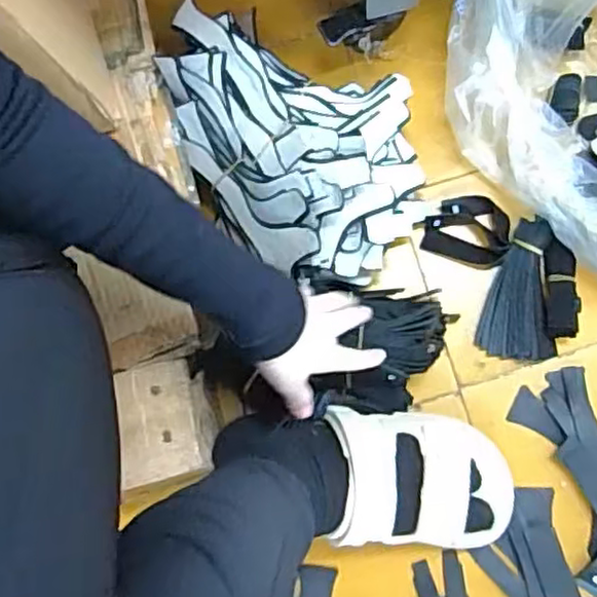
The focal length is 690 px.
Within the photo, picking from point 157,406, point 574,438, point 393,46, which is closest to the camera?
point 157,406

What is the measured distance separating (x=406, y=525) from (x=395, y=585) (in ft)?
0.277

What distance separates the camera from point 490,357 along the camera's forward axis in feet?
2.140

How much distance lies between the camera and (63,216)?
0.400 metres

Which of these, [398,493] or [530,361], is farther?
[530,361]

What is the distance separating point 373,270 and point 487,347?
5.18 inches

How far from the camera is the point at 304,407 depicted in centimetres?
54.7

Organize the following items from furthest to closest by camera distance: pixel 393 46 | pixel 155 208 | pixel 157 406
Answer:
1. pixel 393 46
2. pixel 157 406
3. pixel 155 208

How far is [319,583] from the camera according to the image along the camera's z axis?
25.21 inches

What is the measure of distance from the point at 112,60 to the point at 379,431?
1.297 feet

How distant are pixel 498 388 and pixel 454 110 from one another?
27.1 cm

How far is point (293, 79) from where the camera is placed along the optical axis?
0.637 metres

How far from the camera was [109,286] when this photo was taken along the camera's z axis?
0.581 meters

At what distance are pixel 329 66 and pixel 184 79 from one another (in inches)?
6.64

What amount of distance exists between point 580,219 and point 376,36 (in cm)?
27.2

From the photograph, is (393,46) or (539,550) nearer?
(539,550)

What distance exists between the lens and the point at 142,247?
0.416m

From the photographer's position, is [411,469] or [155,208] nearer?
[155,208]

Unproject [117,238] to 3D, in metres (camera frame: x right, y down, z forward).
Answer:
(-0.102, -0.036, 0.411)

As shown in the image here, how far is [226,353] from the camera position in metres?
0.709

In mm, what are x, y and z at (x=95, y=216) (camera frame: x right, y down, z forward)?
(-113, -48, 403)

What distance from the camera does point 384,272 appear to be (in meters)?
0.666

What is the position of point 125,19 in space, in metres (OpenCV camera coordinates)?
(-0.155, -0.254, 0.621)
